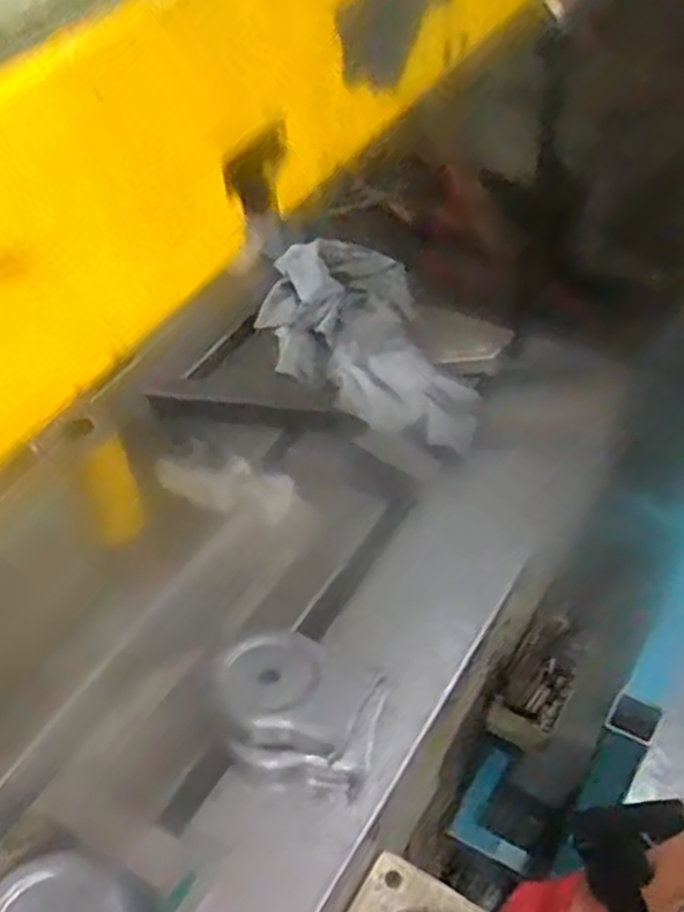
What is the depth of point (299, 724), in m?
0.677
